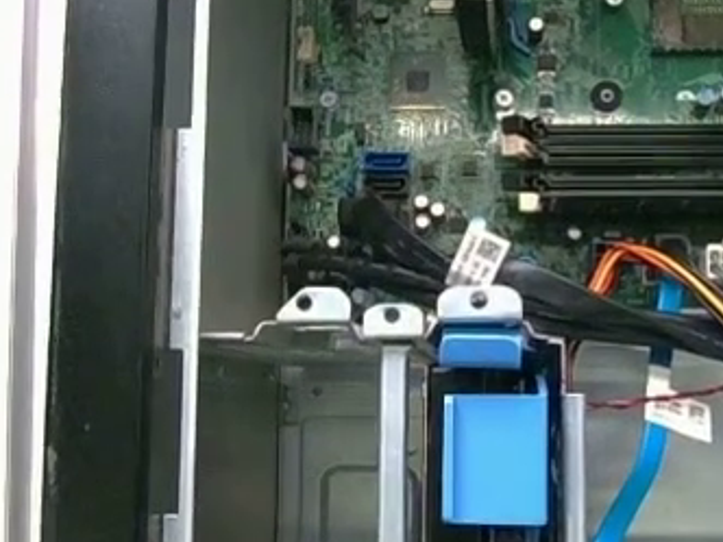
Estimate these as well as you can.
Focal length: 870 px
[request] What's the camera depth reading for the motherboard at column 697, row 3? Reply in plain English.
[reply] Maybe 0.319 m.
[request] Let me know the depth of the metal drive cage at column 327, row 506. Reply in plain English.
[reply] I'd say 0.329 m.
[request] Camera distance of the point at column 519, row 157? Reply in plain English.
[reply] Close to 0.308 m.
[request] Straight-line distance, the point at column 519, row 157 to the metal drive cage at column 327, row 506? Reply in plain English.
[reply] Approximately 0.149 m.
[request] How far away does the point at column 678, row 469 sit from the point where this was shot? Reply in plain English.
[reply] Somewhere near 0.313 m.
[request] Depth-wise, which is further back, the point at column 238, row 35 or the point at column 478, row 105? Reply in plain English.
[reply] The point at column 478, row 105, by depth.
